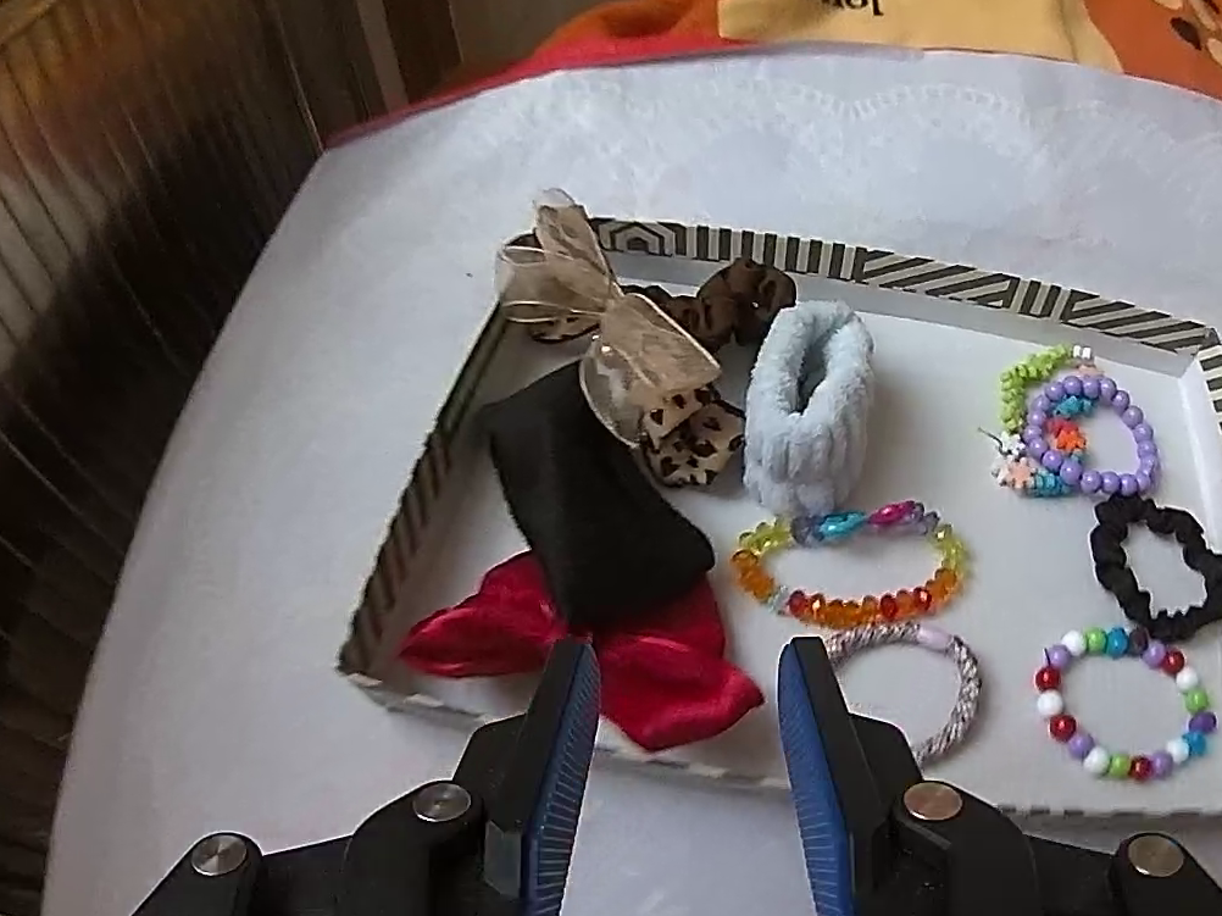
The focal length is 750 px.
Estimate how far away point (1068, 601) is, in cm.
25.6
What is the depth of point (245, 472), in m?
0.29
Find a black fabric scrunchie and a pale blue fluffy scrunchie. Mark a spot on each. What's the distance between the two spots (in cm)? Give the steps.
Black fabric scrunchie: pixel (1120, 510), depth ~ 26.6 cm
Pale blue fluffy scrunchie: pixel (809, 400), depth ~ 26.3 cm
Offset across the image ~ 13.7 cm
Depth offset = 26.6 - 26.3 = 0.3 cm
Straight-line distance = sqrt(offset across the image**2 + depth offset**2) = sqrt(13.7**2 + 0.3**2) = 13.7 cm
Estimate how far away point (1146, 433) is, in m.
0.29
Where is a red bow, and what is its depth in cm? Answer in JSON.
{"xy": [673, 686], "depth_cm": 21.3}
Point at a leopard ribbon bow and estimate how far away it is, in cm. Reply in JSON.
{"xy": [557, 284], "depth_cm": 29.1}
